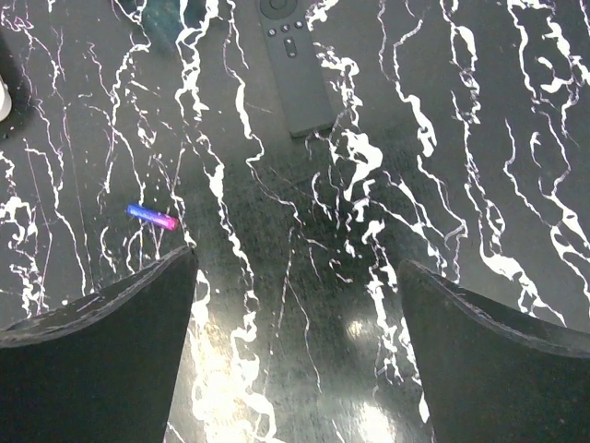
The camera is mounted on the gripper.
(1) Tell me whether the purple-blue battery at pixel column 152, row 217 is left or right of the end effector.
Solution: left
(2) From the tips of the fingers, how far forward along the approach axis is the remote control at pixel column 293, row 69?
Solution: 21.5 centimetres
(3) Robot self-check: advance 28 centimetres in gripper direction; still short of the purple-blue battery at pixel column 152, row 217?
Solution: no
